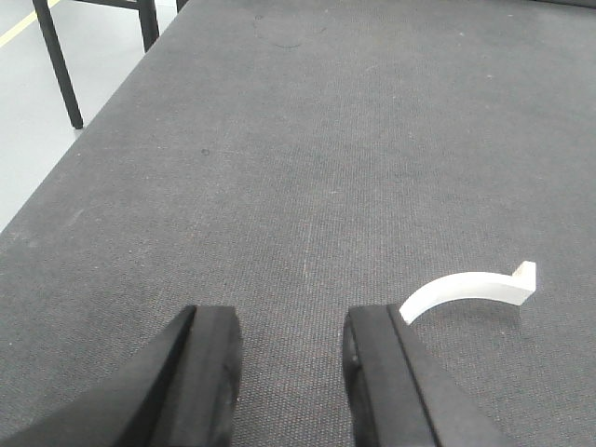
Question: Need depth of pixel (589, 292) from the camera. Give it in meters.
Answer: The depth is 0.349 meters.

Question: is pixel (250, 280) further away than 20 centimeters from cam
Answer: yep

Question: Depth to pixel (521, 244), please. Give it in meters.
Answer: 0.380 meters.

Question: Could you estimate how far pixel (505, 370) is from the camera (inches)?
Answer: It's roughly 11.8 inches from the lens.

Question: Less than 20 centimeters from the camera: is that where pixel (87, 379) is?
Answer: nope

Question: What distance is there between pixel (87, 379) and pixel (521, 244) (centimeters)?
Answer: About 33.5 centimeters.

